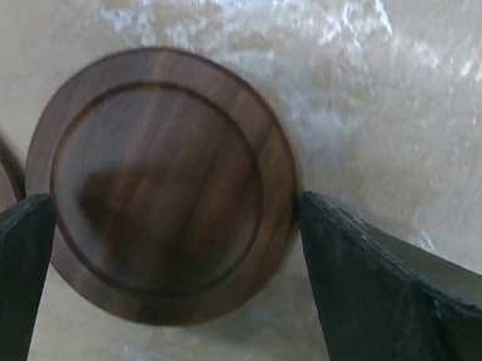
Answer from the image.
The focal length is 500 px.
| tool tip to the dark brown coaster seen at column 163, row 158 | 15 mm |
